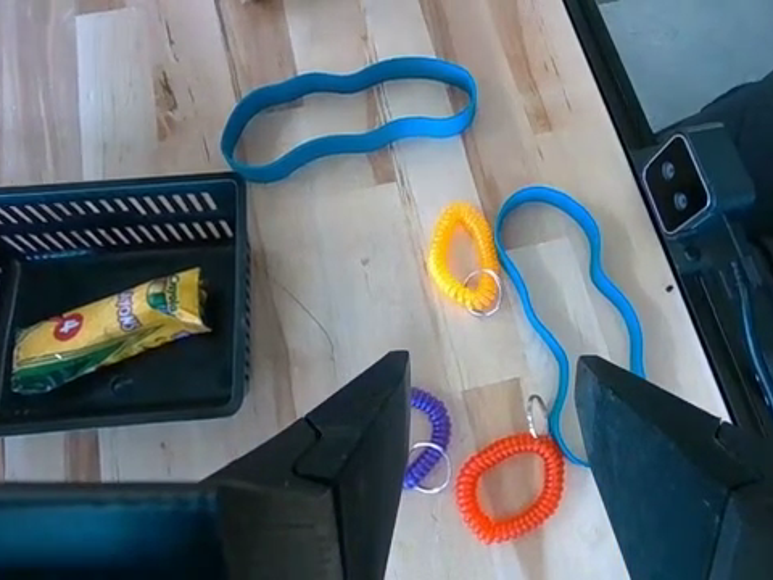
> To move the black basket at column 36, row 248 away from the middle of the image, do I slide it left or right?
Left.
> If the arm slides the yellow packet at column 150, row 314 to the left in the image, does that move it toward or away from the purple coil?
Away from.
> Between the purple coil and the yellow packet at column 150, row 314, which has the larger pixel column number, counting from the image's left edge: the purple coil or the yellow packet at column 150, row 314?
The purple coil.
